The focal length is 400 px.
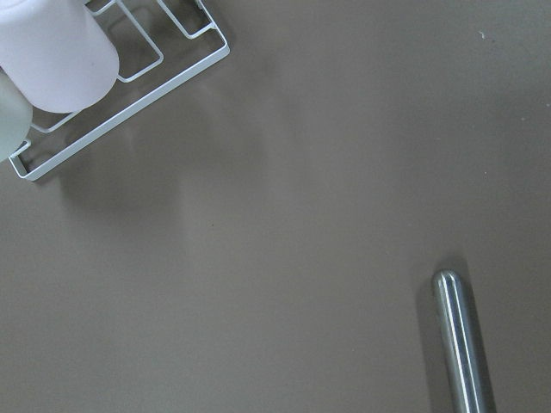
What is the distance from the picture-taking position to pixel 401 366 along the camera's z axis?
334mm

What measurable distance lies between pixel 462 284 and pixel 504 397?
99mm

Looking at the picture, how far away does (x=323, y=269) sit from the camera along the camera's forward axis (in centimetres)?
34.9

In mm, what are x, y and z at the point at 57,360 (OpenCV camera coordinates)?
(-197, 136, 359)

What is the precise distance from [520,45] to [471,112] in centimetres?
7.7

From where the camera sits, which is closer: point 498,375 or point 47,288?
point 498,375

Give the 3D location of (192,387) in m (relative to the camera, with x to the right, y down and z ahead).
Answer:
(-0.072, 0.155, 0.347)

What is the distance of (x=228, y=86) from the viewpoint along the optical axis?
0.38m

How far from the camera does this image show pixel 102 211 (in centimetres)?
37.2

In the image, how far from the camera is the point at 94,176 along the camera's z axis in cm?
37.7

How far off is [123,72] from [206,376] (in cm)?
29.2

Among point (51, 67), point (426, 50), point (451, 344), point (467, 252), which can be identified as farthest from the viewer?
point (426, 50)

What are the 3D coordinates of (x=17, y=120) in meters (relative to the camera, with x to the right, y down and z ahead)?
(-0.189, -0.064, 0.292)

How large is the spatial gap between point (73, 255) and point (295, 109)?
245 mm

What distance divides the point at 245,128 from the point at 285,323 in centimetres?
17.9

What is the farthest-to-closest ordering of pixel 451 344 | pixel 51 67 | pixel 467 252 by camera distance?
pixel 467 252, pixel 451 344, pixel 51 67

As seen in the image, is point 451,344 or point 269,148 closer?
point 451,344

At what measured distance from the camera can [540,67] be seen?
35.4cm

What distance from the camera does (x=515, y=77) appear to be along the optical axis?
13.97 inches

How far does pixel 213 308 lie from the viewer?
1.159 ft

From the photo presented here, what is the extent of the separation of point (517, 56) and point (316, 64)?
0.18 metres

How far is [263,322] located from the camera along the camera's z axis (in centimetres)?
34.8
